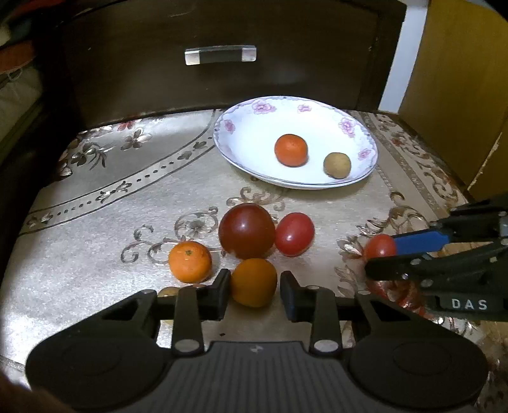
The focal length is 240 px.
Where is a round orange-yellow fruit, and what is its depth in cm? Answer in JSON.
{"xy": [253, 282], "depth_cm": 13.9}
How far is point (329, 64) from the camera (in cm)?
28.0
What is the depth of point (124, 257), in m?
0.173
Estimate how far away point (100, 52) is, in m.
0.203
